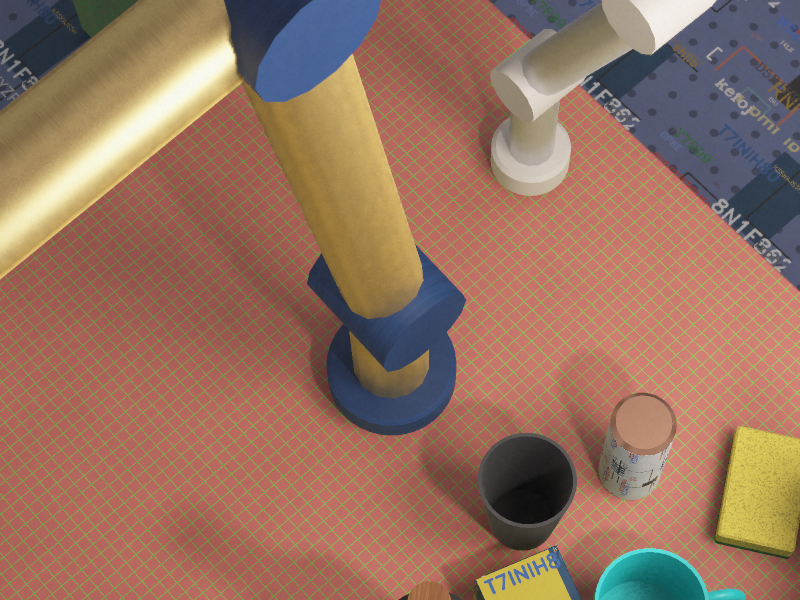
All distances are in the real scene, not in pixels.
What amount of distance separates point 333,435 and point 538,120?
1.067ft

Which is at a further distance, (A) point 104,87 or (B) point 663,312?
(B) point 663,312

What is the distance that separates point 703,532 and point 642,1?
0.522m

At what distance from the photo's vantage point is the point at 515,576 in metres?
1.569

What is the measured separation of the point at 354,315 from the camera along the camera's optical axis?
150.3cm

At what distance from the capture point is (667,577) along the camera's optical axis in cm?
160.2

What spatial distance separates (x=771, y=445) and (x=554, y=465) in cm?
19.9

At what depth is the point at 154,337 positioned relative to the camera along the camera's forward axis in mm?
1731

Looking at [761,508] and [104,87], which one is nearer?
[104,87]

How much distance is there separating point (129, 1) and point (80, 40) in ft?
0.382

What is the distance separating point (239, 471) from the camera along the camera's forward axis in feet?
5.519

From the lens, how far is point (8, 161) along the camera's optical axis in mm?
968

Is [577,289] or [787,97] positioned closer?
[577,289]

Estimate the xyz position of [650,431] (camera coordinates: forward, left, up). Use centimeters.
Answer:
(154.8, -19.9, -10.5)

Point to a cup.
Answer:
(526, 488)

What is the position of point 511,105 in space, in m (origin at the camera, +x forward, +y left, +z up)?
(1.645, -0.094, 0.165)

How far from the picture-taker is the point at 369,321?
58.87 inches

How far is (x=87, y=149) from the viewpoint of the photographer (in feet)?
3.204
